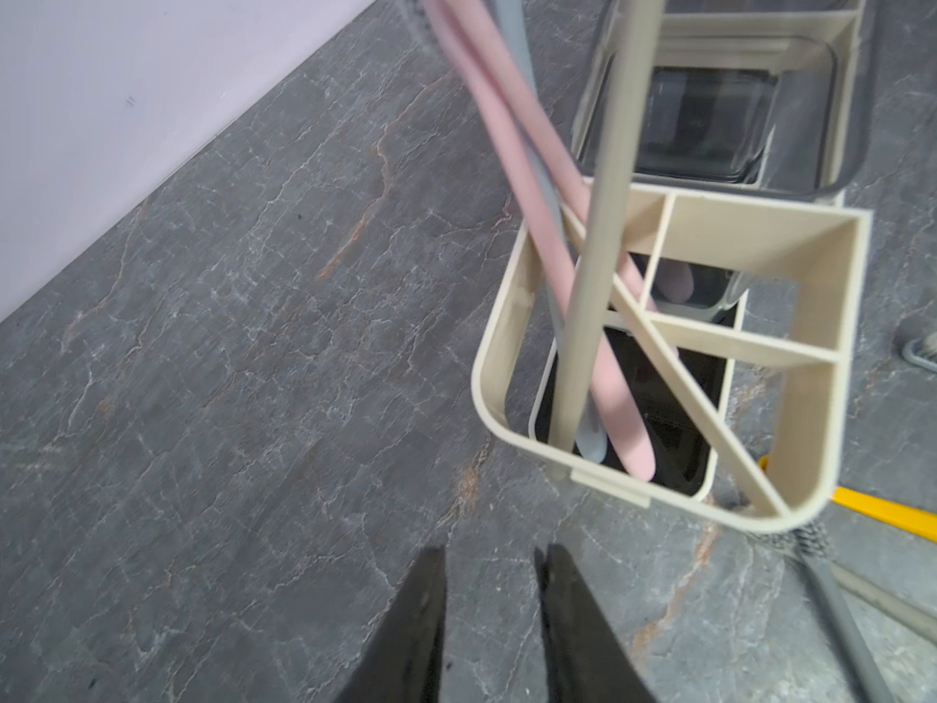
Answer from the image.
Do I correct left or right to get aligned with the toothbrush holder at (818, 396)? right
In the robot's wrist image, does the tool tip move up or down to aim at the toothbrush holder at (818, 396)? up
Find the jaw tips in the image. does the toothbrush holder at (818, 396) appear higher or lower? higher
